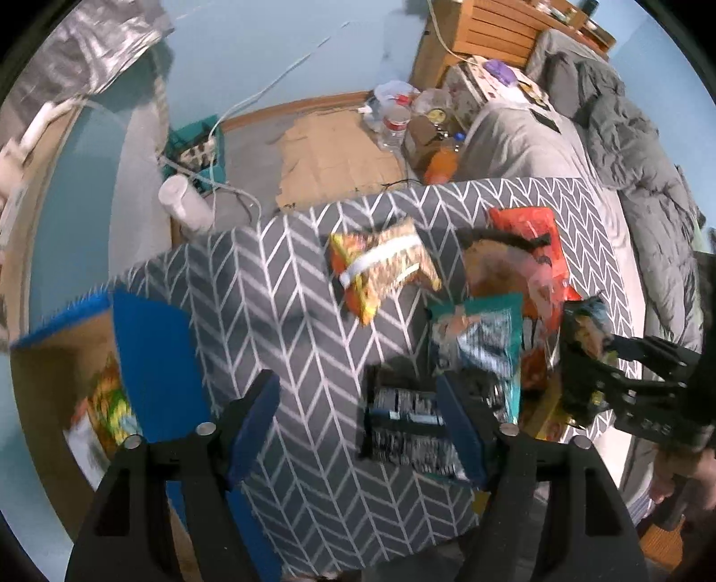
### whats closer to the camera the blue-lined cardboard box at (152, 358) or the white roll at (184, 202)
It looks like the blue-lined cardboard box is nearer.

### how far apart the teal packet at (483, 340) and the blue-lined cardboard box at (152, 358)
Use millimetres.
About 236 mm, straight-line.

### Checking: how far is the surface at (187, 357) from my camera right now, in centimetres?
About 20.5 cm.

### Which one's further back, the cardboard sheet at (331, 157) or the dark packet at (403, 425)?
The cardboard sheet lies farther out.

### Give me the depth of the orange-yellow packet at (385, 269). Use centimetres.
I'd say 19.8 cm.

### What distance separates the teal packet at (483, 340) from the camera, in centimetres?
Roughly 18.3 cm from the viewpoint.

